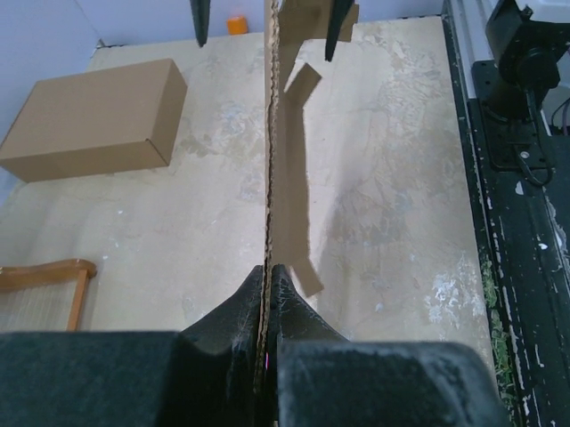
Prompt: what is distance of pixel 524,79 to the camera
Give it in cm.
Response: About 37.5 cm from the camera.

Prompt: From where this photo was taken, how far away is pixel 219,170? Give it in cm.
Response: 51.3 cm from the camera.

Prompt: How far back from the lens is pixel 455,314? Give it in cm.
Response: Roughly 35.9 cm.

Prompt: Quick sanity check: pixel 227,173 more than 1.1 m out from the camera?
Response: nope

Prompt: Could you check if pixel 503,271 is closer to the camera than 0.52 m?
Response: yep

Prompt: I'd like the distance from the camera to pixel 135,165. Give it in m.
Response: Around 0.531 m.

